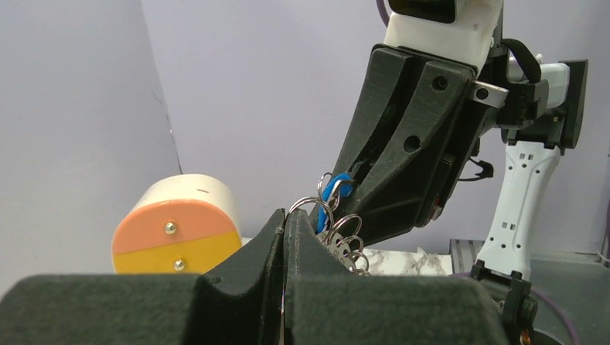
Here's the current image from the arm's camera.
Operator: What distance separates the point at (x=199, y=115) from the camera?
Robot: 91.2 cm.
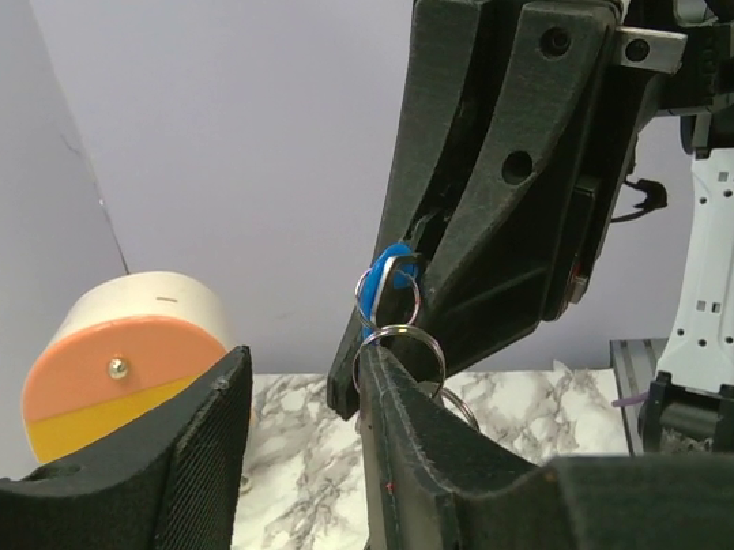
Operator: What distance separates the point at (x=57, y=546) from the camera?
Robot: 4.6 cm.
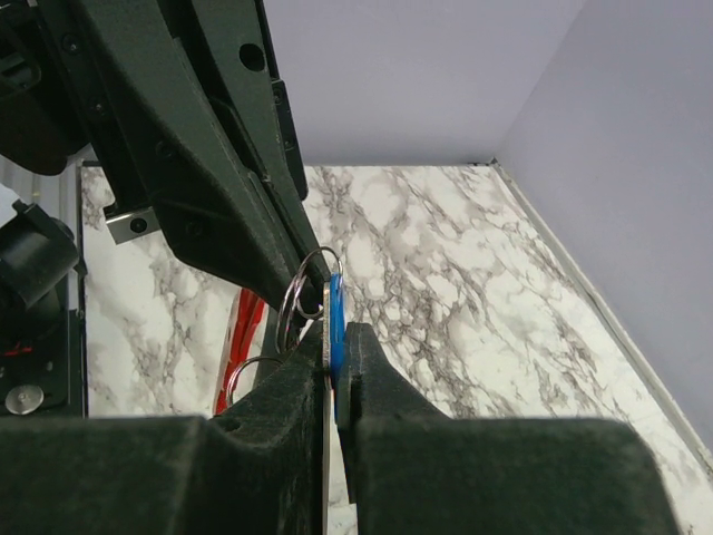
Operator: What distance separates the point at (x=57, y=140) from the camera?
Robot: 24.7 cm.
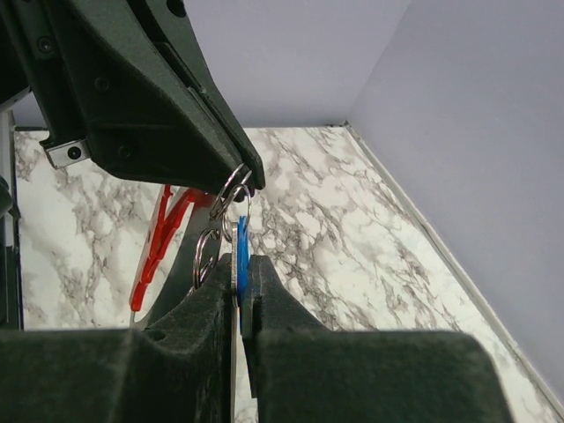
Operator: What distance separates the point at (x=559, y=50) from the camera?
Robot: 59.7 cm.
